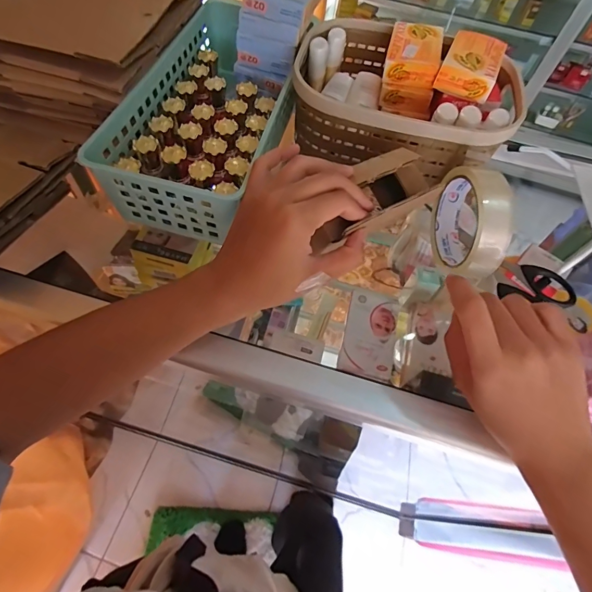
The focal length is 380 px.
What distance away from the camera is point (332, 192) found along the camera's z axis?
0.256 metres

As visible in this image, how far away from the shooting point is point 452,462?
1402mm

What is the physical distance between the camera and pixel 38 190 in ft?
1.046

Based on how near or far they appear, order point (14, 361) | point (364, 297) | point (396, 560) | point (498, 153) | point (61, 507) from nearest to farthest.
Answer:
point (14, 361) < point (498, 153) < point (364, 297) < point (61, 507) < point (396, 560)

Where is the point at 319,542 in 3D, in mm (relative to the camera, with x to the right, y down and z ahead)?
(38, 394, 692)

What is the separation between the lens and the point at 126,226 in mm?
609

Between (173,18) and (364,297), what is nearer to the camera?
(173,18)

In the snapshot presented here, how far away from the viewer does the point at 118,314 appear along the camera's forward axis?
0.898ft

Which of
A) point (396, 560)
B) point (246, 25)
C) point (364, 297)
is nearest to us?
point (246, 25)

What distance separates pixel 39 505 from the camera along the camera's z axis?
2.979 feet

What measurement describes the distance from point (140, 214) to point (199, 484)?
3.601ft

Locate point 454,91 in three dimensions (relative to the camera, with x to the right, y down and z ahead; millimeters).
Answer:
(153, -199, 343)

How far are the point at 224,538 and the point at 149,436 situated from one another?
1.177ft

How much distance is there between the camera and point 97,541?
45.22 inches

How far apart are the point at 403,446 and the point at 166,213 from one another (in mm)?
1172

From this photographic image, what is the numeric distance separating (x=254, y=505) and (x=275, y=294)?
3.754 feet

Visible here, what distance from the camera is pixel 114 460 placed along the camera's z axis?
4.032ft

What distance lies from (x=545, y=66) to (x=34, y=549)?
2103mm

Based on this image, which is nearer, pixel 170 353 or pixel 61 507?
pixel 170 353

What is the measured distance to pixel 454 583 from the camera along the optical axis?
3.899 feet

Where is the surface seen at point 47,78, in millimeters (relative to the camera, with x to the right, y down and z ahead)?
(-229, -201, 318)

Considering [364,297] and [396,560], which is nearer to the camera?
[364,297]
